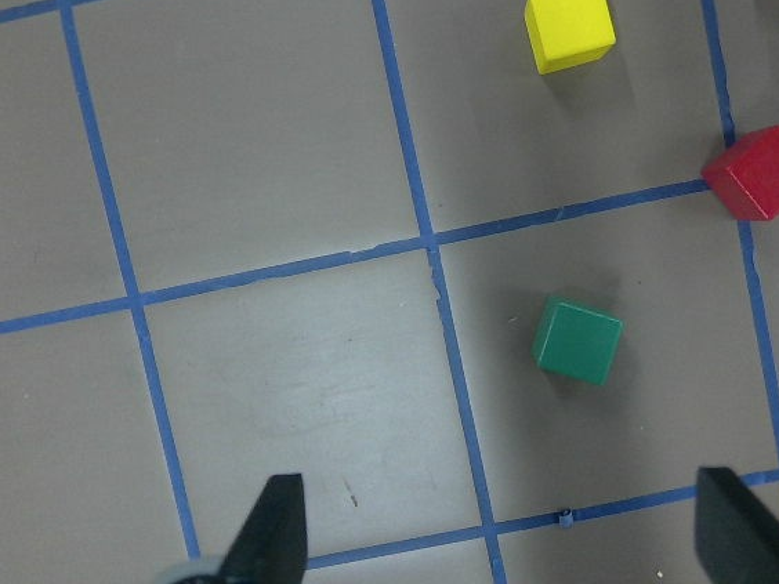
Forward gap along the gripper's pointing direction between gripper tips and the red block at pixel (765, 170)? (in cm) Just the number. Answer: 29.5
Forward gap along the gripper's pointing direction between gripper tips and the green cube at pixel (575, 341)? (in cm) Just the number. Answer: 29.1
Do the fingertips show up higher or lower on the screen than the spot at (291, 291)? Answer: lower
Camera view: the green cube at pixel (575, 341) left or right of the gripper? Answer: right
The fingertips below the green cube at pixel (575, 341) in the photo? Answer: yes
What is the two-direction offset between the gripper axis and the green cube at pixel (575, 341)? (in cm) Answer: 7.7 to the right / 3.7 down
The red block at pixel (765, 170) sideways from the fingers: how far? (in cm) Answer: 20.7 to the right
